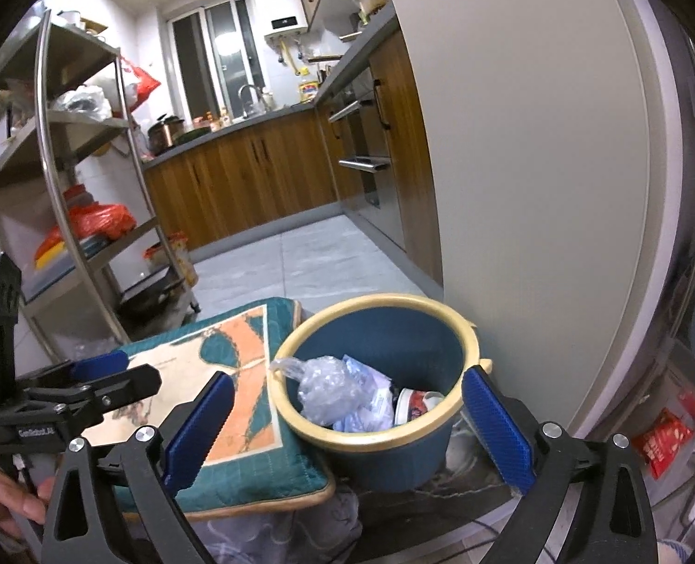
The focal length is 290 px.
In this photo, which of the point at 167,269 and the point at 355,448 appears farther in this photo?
the point at 167,269

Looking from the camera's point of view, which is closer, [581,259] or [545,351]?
[581,259]

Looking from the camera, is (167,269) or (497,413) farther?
(167,269)

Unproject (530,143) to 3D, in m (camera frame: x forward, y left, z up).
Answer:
(0.179, -0.150, 0.116)

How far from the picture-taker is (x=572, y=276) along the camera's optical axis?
18.2cm

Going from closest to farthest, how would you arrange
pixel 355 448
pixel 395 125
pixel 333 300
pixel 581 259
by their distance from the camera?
pixel 581 259 < pixel 355 448 < pixel 395 125 < pixel 333 300

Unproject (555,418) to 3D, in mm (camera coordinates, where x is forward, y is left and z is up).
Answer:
(222, -227, -146)

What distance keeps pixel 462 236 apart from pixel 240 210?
168.5 centimetres

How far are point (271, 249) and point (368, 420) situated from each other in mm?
1378

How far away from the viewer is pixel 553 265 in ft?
0.66

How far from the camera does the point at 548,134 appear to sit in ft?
0.52

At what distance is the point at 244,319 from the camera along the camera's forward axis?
0.53 metres

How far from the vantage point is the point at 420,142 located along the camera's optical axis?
56.1 cm

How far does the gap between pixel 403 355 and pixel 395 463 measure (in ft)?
0.66

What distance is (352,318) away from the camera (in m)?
0.45

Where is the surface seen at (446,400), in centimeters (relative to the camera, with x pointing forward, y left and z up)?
(24.2, -9.4, -11.1)

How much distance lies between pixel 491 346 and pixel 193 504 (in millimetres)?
426

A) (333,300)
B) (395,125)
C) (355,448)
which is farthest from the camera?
(333,300)

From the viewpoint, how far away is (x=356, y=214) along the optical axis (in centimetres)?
150.4

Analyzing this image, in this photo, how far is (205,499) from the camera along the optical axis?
0.722ft

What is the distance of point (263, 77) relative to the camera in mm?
1840

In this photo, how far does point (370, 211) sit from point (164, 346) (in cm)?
96.1

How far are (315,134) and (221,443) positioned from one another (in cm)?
177.1
